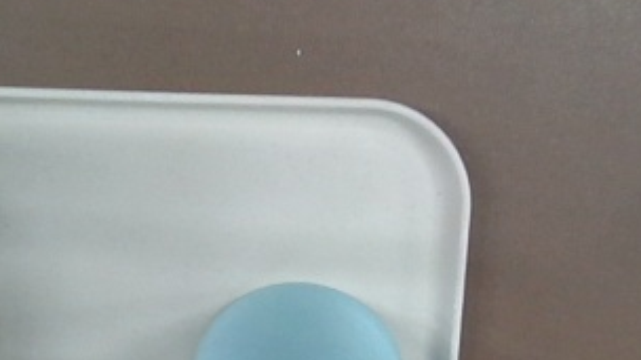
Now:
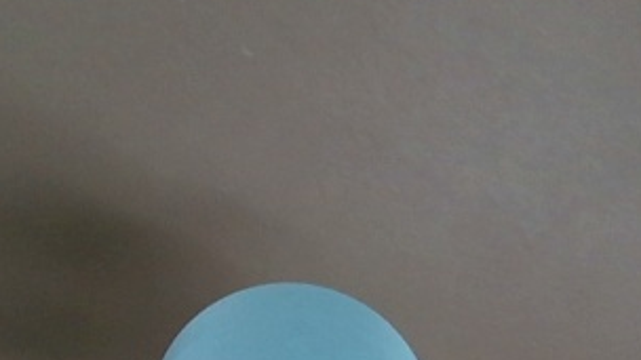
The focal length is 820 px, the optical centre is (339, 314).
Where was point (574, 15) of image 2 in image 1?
out of view
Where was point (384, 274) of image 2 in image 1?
out of view
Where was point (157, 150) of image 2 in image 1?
out of view
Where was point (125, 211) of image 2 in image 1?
out of view
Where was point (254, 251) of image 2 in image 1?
out of view
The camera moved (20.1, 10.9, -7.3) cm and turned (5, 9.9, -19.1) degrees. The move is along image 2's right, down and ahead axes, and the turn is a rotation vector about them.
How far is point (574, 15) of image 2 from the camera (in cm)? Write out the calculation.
Match in image 1: out of view, so can't triangulate
Estimated depth ≈ 39.0 cm
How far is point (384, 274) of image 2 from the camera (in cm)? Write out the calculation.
Match in image 1: out of view, so can't triangulate
Estimated depth ≈ 40.9 cm
